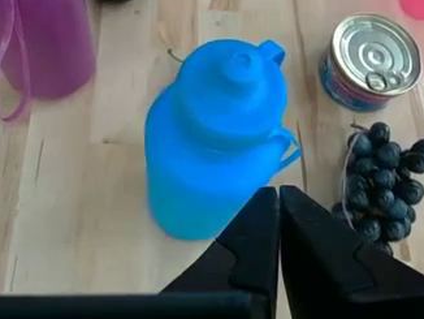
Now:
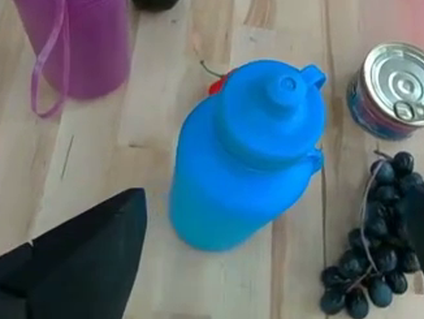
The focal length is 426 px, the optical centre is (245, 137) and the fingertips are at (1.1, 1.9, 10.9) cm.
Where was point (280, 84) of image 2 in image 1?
[234, 61]
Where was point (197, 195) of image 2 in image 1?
[171, 184]
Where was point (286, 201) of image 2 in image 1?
[260, 180]
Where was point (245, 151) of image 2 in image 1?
[208, 134]
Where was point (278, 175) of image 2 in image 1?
[247, 155]
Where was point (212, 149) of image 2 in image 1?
[179, 135]
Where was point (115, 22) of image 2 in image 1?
[72, 17]
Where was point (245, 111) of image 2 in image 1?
[203, 92]
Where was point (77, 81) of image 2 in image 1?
[39, 81]
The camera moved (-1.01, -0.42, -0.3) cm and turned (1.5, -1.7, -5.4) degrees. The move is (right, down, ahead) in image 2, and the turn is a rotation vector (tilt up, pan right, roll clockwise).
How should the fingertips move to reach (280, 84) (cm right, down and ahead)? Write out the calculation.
Match in image 1: (234, 61)
Lens distortion: small
With the camera's turn undone = (234, 61) rotated by (-1.5, 1.7, 5.4) degrees = (253, 72)
Disparity in x = 253 - 280 = -27 px
Pixels from centre = 253 - 245 = 8 px
Depth = (focal length * move right - pixels from centre * move ahead) / disparity = (426 * (-1.01) - 8 * (-0.3)) / (-27) = (-430.26 - (-2.4)) / (-27) = -427.86 / (-27) = 15.8 cm
Right of the camera = (x - centre x) * depth / focal length = (280 - 245) * 15.8 / 426 = 1.3 cm
Down from the camera = (y - centre y) * depth / focal length = (84 - 137) * 15.8 / 426 = -2.0 cm
Offset = (right, down, depth) - fingertips = (1.3, -2.0, 15.8) - (1.1, 1.9, 10.9) = (0.2, -3.9, 4.9) cm
Would closing now pinch that exact spot? no
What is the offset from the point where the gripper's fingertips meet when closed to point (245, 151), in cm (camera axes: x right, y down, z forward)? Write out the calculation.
Match in image 1: (208, 134)
Lens distortion: small
With the camera's turn undone = (208, 134) rotated by (-1.5, 1.7, 5.4) degrees = (221, 142)
Disparity in x = 221 - 245 = -24 px
Pixels from centre = 221 - 245 = -24 px
Depth = (focal length * move right - pixels from centre * move ahead) / disparity = (426 * (-1.01) - (-24) * (-0.3)) / (-24) = (-430.26 - 7.2) / (-24) = -437.46 / (-24) = 18.2 cm
Right of the camera = (x - centre x) * depth / focal length = (245 - 245) * 18.2 / 426 = 0.0 cm
Down from the camera = (y - centre y) * depth / focal length = (151 - 137) * 18.2 / 426 = 0.6 cm
Offset = (right, down, depth) - fingertips = (0.0, 0.6, 18.2) - (1.1, 1.9, 10.9) = (-1.1, -1.3, 7.3) cm
Would closing now pinch that exact spot? no
